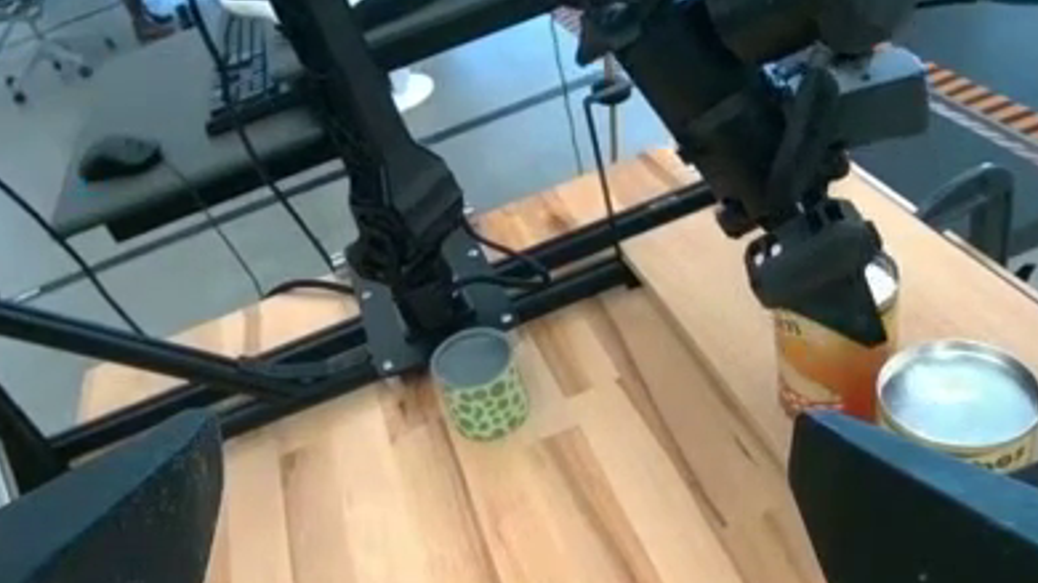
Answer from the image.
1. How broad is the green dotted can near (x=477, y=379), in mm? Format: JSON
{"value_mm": 59}
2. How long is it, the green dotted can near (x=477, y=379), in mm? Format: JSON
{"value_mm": 85}
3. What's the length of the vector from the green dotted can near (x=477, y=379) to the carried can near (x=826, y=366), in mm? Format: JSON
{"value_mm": 243}
